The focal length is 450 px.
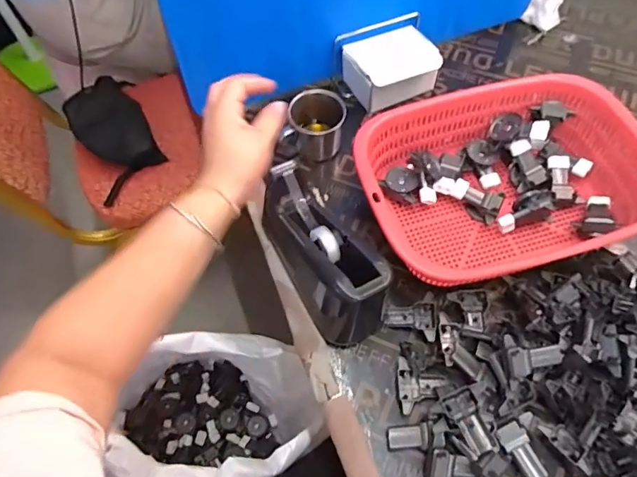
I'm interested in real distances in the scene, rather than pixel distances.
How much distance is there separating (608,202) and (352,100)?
1.279 ft

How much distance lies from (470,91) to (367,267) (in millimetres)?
287

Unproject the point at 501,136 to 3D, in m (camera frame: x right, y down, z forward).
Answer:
(0.241, -0.134, 0.601)

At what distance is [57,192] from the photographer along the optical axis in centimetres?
139.9

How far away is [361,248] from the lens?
47.8 cm

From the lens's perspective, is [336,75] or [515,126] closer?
[515,126]

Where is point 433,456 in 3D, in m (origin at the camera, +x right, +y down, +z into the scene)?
(0.112, 0.213, 0.430)

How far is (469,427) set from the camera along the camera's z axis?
1.393 ft

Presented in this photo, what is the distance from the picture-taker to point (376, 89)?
65.9 cm

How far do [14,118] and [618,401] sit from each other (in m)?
1.112

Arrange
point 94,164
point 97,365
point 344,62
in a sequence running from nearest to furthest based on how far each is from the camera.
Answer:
point 97,365
point 344,62
point 94,164

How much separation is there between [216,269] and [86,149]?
555 millimetres

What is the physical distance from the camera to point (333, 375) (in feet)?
1.642

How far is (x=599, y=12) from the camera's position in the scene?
816 millimetres

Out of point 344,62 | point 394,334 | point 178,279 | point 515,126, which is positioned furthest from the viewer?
point 344,62

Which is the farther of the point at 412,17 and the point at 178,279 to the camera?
the point at 412,17

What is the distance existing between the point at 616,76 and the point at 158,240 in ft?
2.448

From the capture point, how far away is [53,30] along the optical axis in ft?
3.933

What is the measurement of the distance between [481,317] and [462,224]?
0.127 m

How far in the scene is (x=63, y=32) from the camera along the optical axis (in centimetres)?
121.4

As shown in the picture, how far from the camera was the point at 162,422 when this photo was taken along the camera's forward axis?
91.8cm

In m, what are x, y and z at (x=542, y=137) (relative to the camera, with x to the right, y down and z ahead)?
(0.285, -0.128, 0.578)

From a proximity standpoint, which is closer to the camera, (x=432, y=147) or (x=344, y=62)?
(x=432, y=147)
